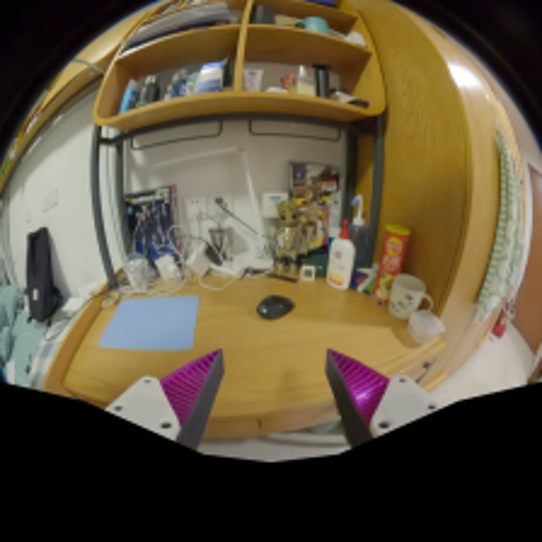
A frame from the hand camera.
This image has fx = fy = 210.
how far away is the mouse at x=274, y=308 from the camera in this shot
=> From where the picture was taken, the mouse at x=274, y=308 is about 50.8 cm away.
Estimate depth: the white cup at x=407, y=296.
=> Measured from the camera, the white cup at x=407, y=296 is 43.6 cm away.
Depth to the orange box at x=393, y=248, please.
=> Along the camera's viewing axis, the orange box at x=393, y=248 is 47.3 cm out.
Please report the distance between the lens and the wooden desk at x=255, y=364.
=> The z-distance from the camera to the wooden desk at x=255, y=364 is 38.2 cm.
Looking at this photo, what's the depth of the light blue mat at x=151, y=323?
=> The range from the camera to the light blue mat at x=151, y=323 is 47.3 cm.
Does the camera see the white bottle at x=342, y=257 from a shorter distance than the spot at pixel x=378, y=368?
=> No.
